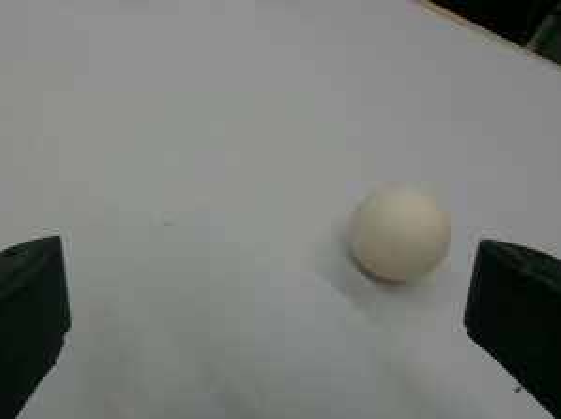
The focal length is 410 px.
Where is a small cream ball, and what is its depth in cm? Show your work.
Location: (401, 231)
Edge pixels: (399, 187), (399, 282)
Span in pixels = 282 - 187 = 95 px
Real span ≈ 3.8 cm
Depth = focal length · real span / span in pixels = 410 · 3.8 / 95 = 16.4 cm
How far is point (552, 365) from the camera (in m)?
0.07
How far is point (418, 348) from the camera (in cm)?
16.0
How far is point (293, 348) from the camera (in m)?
0.15
